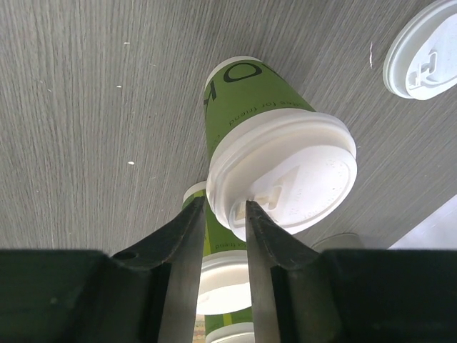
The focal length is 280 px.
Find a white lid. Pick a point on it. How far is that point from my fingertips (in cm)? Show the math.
Where the fingertips would meet: at (224, 205), depth: about 14.9 cm
White lid: at (290, 163), depth: about 13.3 cm
Ahead = object depth - fingertip depth = 13.3 - 14.9 = -1.6 cm
Right of the fingertips: about 3.2 cm
Down from the fingertips: about -2.1 cm
Straight-line distance = sqrt(ahead^2 + right^2 + down^2) = sqrt((-1.6)^2 + 3.2^2 + (-2.1)^2) = 4.1 cm
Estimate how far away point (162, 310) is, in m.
0.061
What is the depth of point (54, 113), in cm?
22.1
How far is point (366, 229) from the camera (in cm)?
48.0
